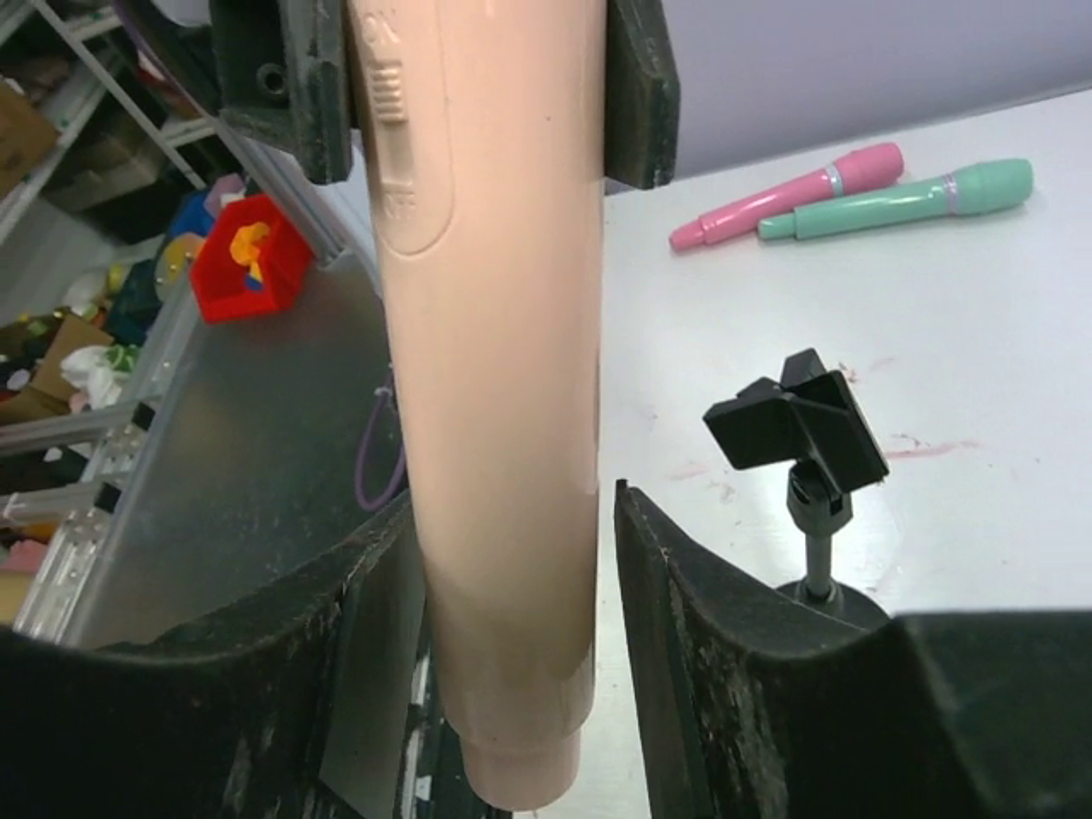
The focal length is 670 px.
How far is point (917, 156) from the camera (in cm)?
68.9
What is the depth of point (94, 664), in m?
0.042
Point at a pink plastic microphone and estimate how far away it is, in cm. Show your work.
Location: (865, 169)
Endpoints: (671, 234), (901, 158)
Size in the image = √((901 − 671)² + (234 − 158)²) = 242 px
Actual size ≈ 23.2 cm
Depth = focal length × actual size / size in the image = 670 × 23.2 / 242 = 64.2 cm
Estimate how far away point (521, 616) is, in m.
0.118
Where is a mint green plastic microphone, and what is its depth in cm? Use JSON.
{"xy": [987, 186], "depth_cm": 59.5}
